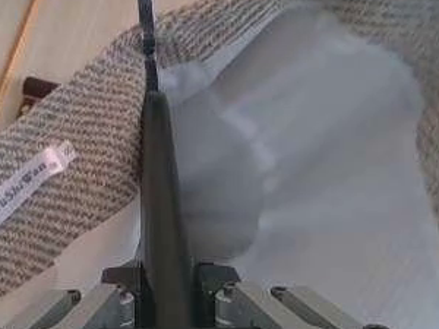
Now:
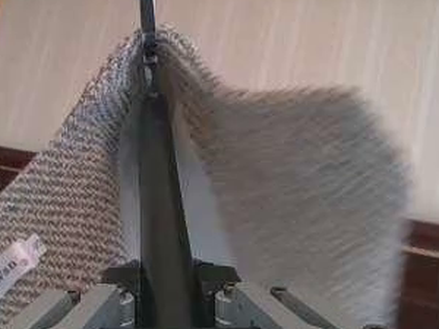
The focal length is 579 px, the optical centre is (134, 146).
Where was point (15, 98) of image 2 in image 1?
[70, 36]
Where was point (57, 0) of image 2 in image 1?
out of view
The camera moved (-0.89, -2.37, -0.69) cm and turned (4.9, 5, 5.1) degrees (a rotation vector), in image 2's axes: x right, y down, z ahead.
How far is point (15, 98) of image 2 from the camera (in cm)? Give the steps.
Same point in image 1: (70, 36)
Lens distortion: small
With the camera's turn undone = (70, 36) rotated by (-4.9, -5, -5.1) degrees = (12, 94)
Parallax in y = 94 - 98 = -4 px, too small to triangulate
Depth by eye ≈ 255.3 cm
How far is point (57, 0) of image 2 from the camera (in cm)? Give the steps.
Same point in image 1: out of view, so can't triangulate
Depth by eye ≈ 260.2 cm
